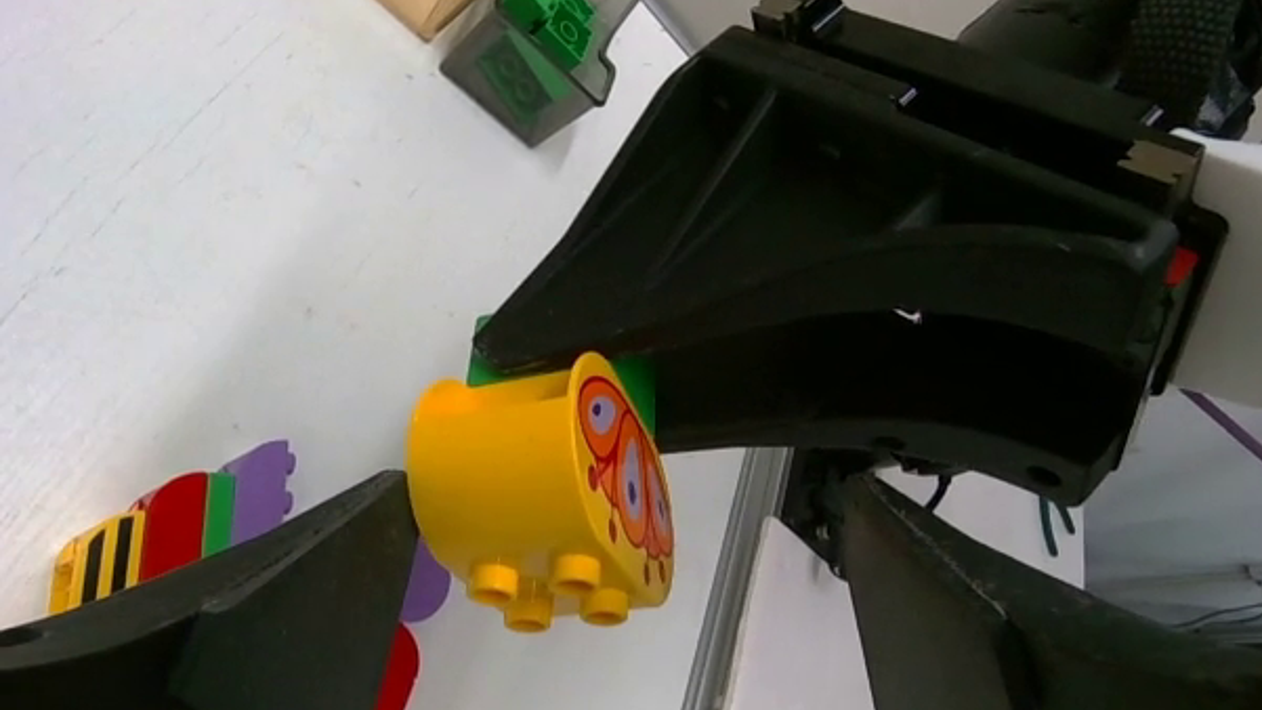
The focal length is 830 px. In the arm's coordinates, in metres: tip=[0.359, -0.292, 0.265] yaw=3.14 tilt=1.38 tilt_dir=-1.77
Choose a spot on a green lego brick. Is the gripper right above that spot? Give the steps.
Green lego brick: pixel (221, 488)
Going straight down, the gripper lands at: (621, 494)
Offset right in the image ≈ -0.005 m
Offset up in the image ≈ 0.047 m
Image right, in the arm's axes = (cos(yaw), sin(yaw)) = (cos(3.14), sin(3.14)) = (-1.000, 0.002)
Image up, in the arm's axes = (-sin(yaw), cos(yaw)) = (-0.002, -1.000)
Move = offset right × image right + offset up × image up = -0.005 × (-1.000, 0.002) + 0.047 × (-0.002, -1.000) = (0.005, -0.047) m
Target = tip + move = (0.359, -0.292) + (0.005, -0.047) = (0.364, -0.339) m
Length of the move = √(0.005² + (-0.047)²) = 0.047 m
Lined up (within 0.02 m)? 0.047 ≥ 0.02, so no
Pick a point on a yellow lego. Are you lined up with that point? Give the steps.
Yellow lego: pixel (538, 482)
Going straight down, the gripper lands at: (621, 494)
Offset right in the image ≈ -0.019 m
Offset up in the image ≈ -0.002 m
Image right, in the arm's axes = (cos(yaw), sin(yaw)) = (cos(3.14), sin(3.14)) = (-1.000, 0.002)
Image up, in the arm's axes = (-sin(yaw), cos(yaw)) = (-0.002, -1.000)
Move = offset right × image right + offset up × image up = -0.019 × (-1.000, 0.002) + (-0.002) × (-0.002, -1.000) = (0.019, 0.002) m
Target = tip + move = (0.359, -0.292) + (0.019, 0.002) = (0.378, -0.290) m
Length of the move = √(0.019² + 0.002²) = 0.019 m
Lined up (within 0.02 m)? 0.019 < 0.02, so yes
